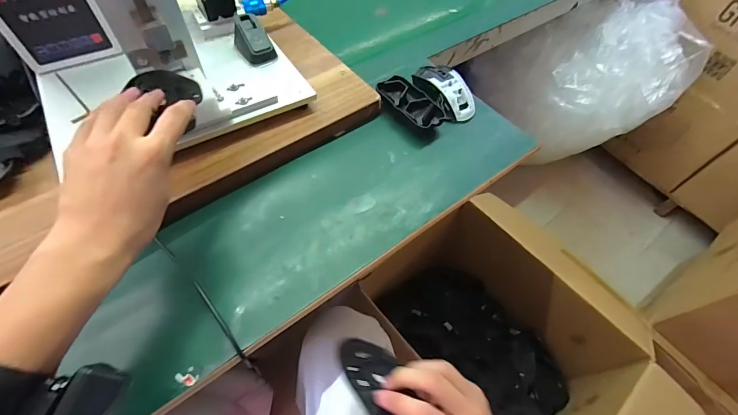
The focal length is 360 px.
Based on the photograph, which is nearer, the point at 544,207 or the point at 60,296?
the point at 60,296

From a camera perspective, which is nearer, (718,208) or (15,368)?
(15,368)

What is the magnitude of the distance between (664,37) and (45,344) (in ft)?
4.167

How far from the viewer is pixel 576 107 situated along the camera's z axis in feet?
3.214

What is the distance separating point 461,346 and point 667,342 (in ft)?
1.828

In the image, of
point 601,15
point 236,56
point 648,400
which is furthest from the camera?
point 601,15

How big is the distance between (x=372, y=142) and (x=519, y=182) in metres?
1.043

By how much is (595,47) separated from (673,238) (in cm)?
85.4

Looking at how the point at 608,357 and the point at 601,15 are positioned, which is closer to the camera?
the point at 608,357

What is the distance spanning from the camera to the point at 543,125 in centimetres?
106.2

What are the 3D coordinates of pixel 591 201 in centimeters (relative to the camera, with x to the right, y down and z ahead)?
(98.0, -2.4, 157.0)

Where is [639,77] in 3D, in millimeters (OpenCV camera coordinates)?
(681, -327, 898)

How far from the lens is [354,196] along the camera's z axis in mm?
458

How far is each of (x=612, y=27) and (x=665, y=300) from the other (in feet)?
2.506

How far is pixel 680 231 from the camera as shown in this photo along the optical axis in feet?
4.337

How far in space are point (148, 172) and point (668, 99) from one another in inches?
44.89

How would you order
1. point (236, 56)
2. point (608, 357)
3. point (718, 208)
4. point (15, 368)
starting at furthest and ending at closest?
point (718, 208) → point (608, 357) → point (236, 56) → point (15, 368)

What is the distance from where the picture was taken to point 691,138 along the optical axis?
1200 mm

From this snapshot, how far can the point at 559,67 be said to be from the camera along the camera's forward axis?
0.941m

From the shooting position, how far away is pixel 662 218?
137.0 cm

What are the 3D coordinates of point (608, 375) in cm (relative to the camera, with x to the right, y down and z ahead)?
(54.6, 38.3, 81.6)

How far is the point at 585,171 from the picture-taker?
154.9 centimetres

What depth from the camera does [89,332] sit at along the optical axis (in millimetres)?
355
